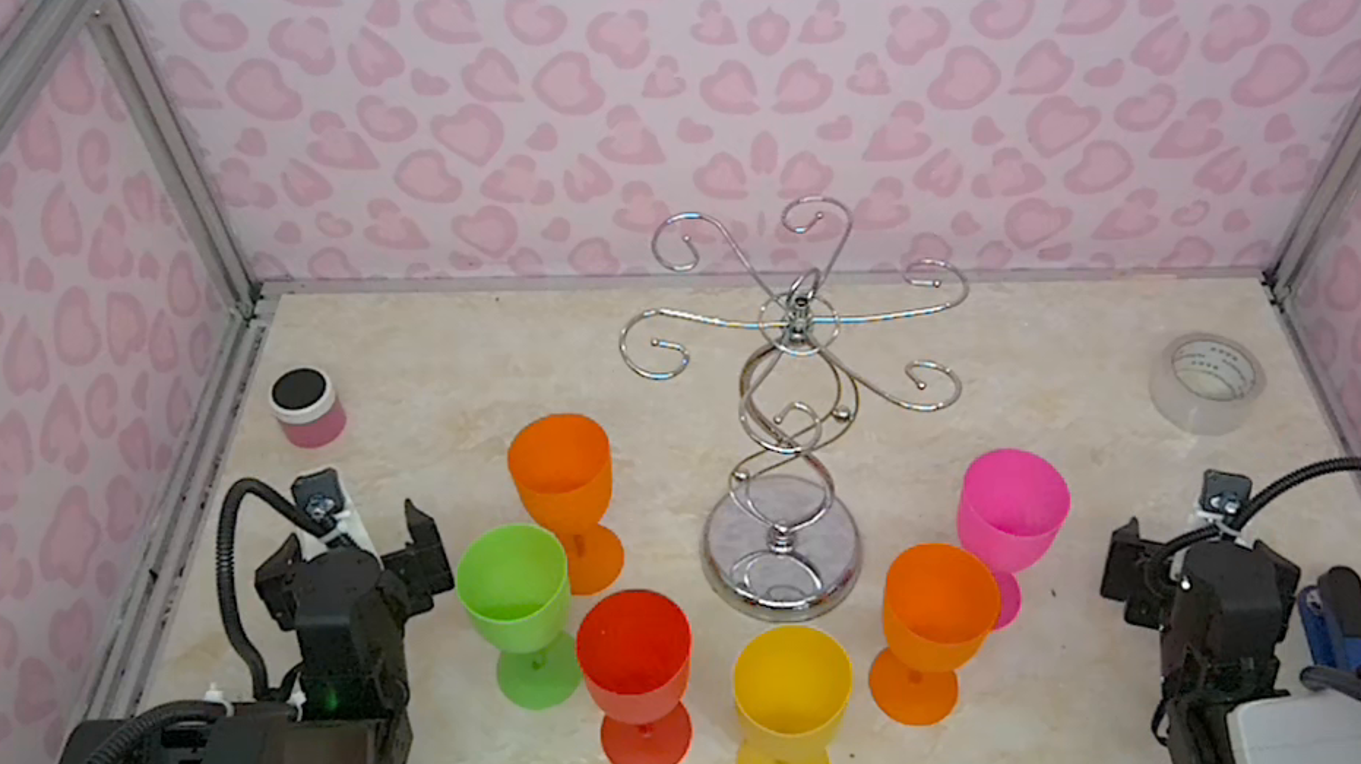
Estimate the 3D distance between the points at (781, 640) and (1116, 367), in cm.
57.2
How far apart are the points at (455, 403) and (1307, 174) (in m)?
0.932
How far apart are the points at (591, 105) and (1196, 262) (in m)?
0.716
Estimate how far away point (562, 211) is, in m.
1.192
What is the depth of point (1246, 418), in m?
1.102
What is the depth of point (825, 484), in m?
0.911
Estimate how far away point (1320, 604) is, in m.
0.957
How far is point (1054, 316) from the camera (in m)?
1.199
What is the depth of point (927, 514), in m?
1.035
